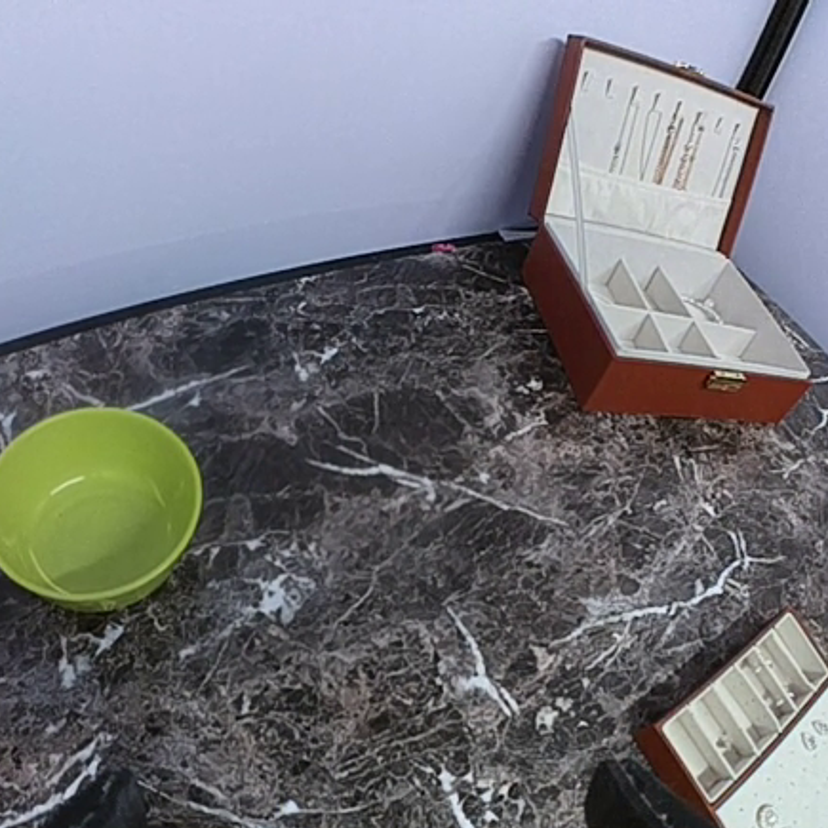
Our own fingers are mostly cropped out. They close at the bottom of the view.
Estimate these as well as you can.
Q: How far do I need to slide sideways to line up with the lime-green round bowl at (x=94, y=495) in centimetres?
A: Seen from the wrist camera, the lime-green round bowl at (x=94, y=495) is offset from the fingertips by 14.9 centimetres to the left.
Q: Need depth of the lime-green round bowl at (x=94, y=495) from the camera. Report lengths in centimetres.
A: The z-distance from the camera to the lime-green round bowl at (x=94, y=495) is 34.2 centimetres.
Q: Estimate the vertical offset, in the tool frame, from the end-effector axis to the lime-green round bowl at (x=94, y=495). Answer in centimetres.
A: The gripper's vertical error to the lime-green round bowl at (x=94, y=495), expressed in its own frame, is 7.0 centimetres down.
